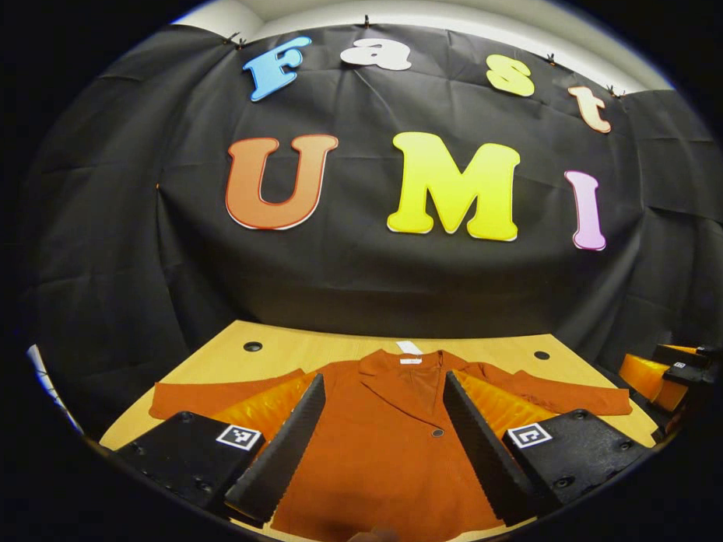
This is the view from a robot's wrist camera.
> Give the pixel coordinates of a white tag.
x=409, y=347
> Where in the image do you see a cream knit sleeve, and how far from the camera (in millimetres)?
This photo doesn't show any cream knit sleeve.
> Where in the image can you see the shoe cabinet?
I can't see the shoe cabinet here.
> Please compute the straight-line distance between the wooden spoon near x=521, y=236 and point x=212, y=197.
I'd need a view that shows the wooden spoon, and this one doesn't.
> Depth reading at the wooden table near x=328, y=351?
641 mm
